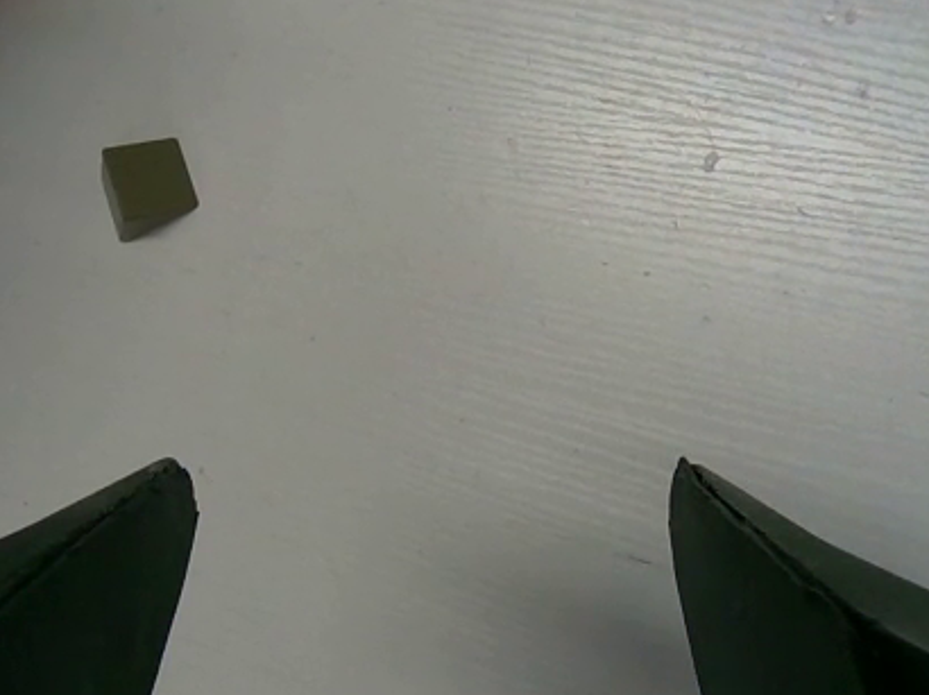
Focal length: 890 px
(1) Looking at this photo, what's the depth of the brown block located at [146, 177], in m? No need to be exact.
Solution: around 0.33 m
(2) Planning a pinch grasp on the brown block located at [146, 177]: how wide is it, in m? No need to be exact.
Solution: around 0.03 m
